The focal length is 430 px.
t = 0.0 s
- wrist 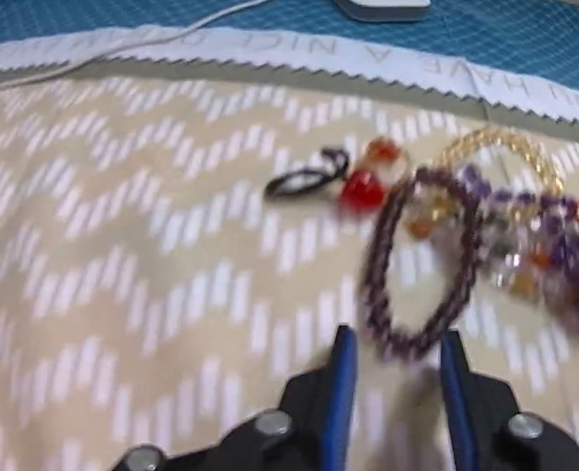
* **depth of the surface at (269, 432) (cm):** 7.6
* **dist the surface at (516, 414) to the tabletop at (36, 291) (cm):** 14.8
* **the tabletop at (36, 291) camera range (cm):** 13.2
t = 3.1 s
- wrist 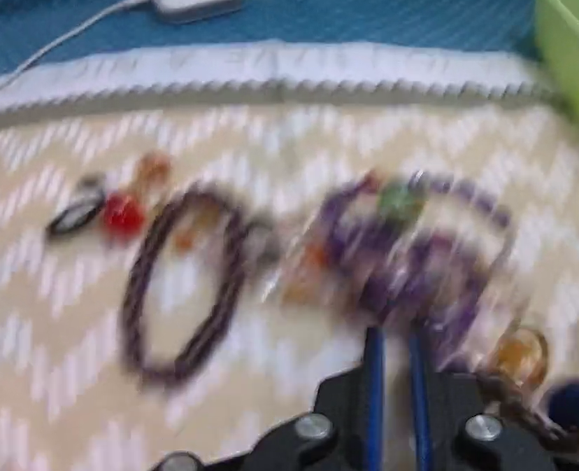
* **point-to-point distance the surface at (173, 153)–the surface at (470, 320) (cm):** 13.0
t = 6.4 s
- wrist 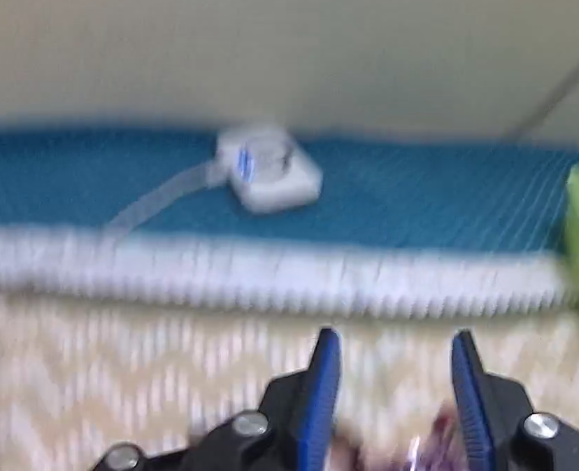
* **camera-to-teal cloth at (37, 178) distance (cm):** 31.0
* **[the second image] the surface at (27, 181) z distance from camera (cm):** 16.2
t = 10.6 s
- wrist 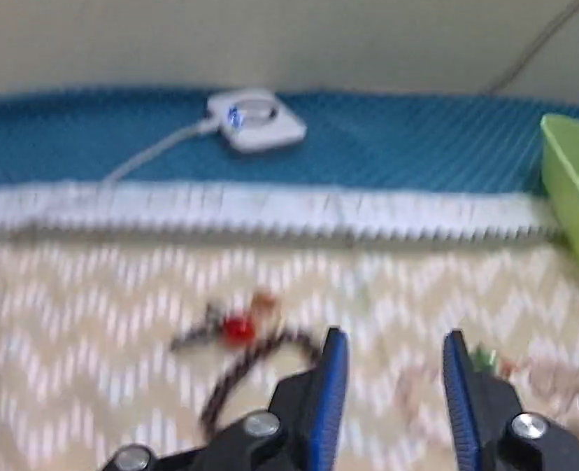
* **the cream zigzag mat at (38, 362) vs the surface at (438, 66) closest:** cream zigzag mat at (38, 362)
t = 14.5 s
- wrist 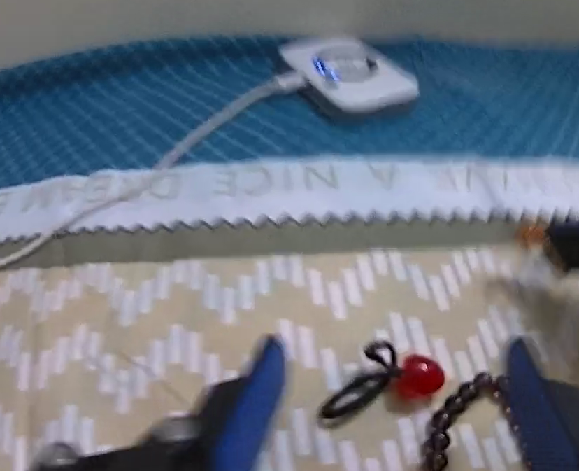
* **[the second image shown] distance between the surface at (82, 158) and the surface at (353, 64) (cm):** 14.3
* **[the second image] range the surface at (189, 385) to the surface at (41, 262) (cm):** 7.4
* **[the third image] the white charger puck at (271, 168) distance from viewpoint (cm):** 32.3
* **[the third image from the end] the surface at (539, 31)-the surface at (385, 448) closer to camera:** surface at (385, 448)
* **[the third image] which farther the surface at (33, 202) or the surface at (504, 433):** surface at (33, 202)
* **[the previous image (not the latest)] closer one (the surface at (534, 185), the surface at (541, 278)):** surface at (541, 278)
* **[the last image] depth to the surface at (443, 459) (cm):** 11.8
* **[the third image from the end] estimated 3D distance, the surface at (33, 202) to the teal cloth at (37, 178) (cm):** 2.9
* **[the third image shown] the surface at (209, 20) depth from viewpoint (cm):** 29.6
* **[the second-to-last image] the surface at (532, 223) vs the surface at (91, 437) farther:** surface at (532, 223)
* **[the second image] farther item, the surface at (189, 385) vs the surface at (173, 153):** surface at (173, 153)
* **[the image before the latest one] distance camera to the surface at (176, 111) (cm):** 35.9
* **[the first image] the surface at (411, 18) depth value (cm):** 25.5
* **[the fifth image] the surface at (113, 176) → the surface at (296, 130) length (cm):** 10.2
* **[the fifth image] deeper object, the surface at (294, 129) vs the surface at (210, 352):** surface at (294, 129)
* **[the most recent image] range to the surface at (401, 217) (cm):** 19.0
